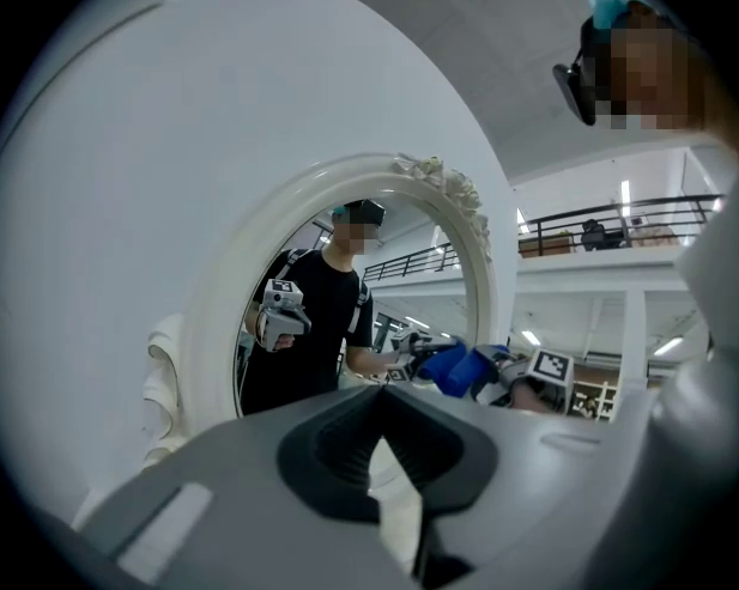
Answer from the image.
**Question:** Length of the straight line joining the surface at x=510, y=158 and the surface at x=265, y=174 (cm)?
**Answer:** 435.7

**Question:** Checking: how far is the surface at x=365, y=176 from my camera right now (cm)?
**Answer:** 21.2

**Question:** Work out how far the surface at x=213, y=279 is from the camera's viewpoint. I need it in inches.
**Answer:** 5.5

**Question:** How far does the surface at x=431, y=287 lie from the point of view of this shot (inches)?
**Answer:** 133.2

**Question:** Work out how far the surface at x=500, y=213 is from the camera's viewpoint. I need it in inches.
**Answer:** 20.9

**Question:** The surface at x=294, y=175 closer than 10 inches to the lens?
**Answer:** Yep

